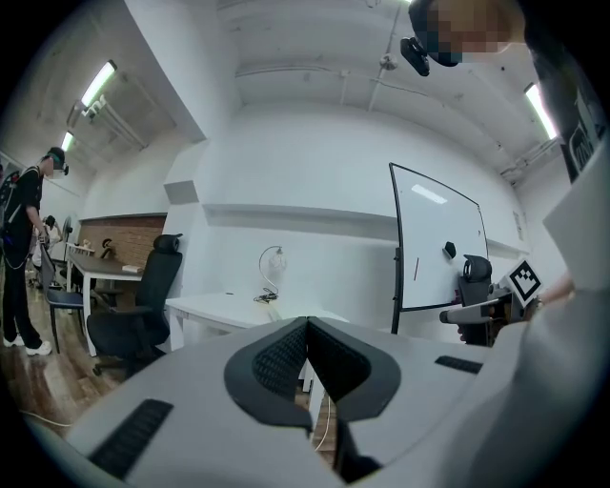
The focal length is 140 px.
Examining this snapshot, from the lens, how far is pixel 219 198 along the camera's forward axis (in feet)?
3.68

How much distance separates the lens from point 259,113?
138.3 centimetres

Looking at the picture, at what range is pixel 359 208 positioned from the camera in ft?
3.55

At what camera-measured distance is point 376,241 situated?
1177mm

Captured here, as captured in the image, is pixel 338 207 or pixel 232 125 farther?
pixel 232 125

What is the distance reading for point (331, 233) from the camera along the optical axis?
1200 millimetres

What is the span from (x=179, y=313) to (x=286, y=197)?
1.02 metres

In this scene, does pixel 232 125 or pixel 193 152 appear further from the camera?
pixel 232 125

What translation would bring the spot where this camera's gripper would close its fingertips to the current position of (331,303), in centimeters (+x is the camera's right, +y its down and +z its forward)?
(20.2, 41.8, 97.3)

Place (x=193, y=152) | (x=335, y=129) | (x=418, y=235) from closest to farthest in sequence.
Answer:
(x=418, y=235) → (x=193, y=152) → (x=335, y=129)

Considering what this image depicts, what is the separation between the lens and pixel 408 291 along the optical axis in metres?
0.65

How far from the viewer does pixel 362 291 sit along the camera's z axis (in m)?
1.10

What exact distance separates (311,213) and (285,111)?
1.40 meters

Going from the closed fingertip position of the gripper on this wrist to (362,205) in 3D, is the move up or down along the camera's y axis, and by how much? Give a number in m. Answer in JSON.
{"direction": "up", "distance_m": 0.365}

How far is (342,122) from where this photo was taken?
4.322 feet

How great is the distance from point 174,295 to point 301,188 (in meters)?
1.40

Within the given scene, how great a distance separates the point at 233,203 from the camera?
3.635ft

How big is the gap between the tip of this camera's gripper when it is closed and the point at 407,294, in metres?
0.78

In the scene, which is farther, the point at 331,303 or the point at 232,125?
the point at 232,125

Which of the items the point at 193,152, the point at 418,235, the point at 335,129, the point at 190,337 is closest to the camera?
the point at 418,235

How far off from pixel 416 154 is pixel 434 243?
1.23 m

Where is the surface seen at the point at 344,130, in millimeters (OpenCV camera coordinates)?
(429, -1235, 1286)

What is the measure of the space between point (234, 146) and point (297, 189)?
907 mm

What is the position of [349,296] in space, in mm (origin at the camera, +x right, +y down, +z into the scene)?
(358, 424, 1090)

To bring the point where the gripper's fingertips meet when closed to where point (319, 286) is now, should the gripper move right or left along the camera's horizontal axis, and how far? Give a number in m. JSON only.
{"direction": "right", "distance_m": 0.111}

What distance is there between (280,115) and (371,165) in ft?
3.98

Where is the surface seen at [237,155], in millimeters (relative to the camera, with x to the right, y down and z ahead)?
(-664, -880, 1223)
